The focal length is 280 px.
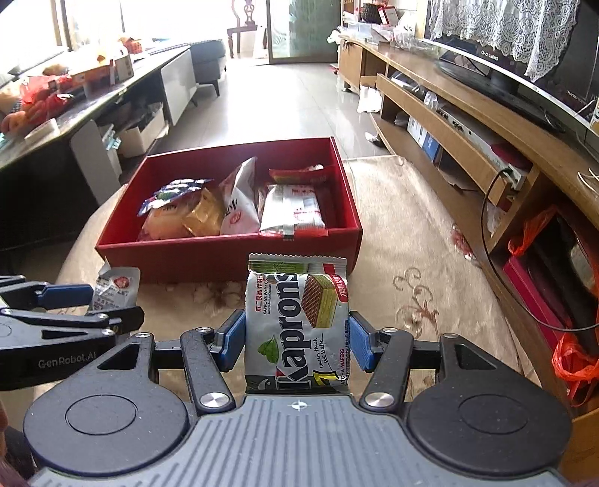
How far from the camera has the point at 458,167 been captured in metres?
0.701

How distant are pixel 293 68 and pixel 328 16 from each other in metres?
0.756

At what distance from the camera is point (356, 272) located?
0.299 meters

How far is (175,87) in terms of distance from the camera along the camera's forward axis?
0.997 meters

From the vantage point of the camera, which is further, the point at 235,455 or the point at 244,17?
the point at 244,17

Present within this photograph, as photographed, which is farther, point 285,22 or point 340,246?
point 285,22

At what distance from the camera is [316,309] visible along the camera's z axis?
13.1 cm

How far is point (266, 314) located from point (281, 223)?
0.439 feet

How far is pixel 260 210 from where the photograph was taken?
30.5 centimetres

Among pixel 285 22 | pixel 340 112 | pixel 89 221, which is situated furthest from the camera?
pixel 285 22

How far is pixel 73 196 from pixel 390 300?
0.645 meters

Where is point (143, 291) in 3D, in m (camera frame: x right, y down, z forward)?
(-0.181, 0.046, 0.287)

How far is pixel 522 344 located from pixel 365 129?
3.504 ft

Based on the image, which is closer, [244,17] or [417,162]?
[417,162]

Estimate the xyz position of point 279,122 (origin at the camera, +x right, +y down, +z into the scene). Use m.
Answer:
(-0.089, -0.603, 1.200)

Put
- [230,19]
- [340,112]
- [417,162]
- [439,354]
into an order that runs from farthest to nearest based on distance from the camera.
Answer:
[230,19]
[340,112]
[417,162]
[439,354]

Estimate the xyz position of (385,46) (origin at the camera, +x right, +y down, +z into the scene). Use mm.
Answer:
(382, -901, 935)

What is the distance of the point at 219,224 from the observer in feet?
1.045

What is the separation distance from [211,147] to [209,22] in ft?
11.590

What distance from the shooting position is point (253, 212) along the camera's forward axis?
288 mm

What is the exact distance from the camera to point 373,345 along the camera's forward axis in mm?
93

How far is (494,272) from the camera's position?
1.519ft

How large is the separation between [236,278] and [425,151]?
742 mm
